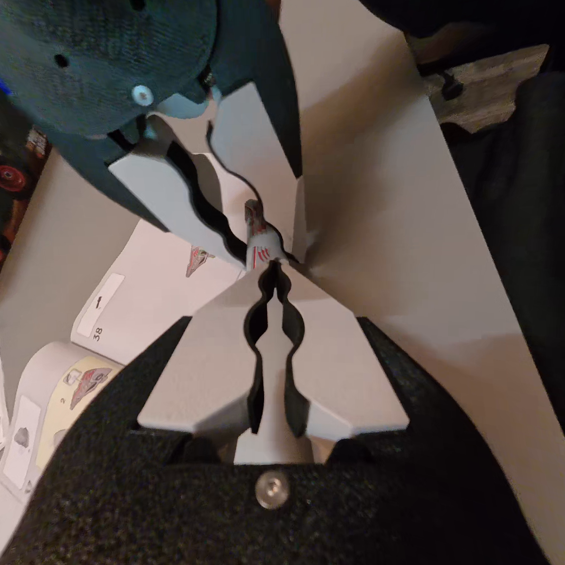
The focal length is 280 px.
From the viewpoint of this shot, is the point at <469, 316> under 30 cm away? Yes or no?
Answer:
Yes.
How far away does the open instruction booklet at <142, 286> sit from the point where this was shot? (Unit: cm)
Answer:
21.8 cm.
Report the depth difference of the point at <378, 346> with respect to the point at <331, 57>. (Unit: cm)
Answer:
-18.8 cm.
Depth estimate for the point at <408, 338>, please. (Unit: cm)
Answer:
14.9 cm.
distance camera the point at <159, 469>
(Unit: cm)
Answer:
5.3 cm.
